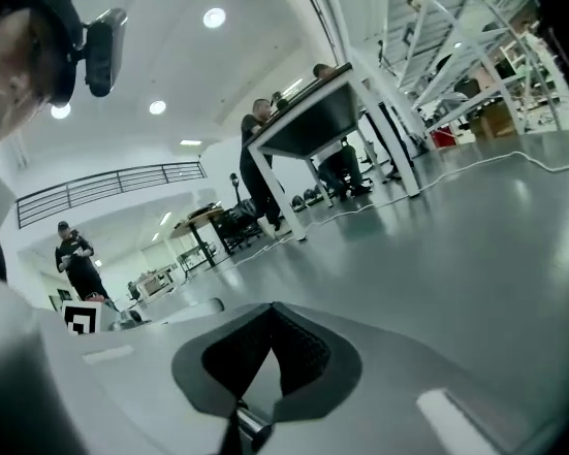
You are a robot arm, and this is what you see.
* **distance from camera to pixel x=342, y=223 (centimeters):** 96
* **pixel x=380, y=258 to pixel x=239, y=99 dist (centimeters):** 851
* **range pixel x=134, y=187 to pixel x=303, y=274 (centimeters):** 545
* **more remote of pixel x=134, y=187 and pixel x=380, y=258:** pixel x=134, y=187
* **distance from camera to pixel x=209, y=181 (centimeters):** 540
